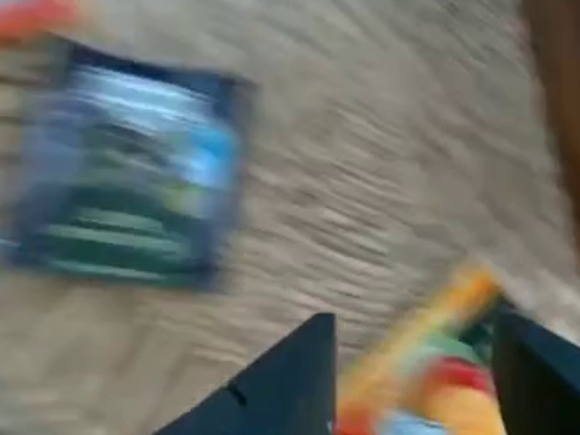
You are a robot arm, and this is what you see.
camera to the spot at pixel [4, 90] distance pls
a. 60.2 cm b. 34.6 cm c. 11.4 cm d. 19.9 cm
d
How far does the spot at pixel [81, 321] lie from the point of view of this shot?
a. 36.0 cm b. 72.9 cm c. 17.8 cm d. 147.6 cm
c
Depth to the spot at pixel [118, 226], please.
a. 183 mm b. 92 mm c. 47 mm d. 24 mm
a
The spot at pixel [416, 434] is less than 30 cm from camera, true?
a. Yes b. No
a
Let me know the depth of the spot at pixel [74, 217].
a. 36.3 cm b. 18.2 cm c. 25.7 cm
b
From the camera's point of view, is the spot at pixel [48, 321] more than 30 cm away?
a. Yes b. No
b
